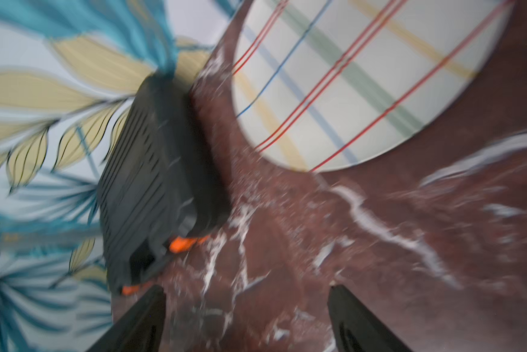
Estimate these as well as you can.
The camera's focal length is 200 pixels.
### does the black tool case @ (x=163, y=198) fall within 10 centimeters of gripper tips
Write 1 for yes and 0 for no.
0

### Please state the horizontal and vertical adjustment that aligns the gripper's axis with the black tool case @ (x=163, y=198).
left by 12.2 centimeters / down by 6.8 centimeters

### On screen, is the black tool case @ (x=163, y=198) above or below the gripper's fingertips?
above

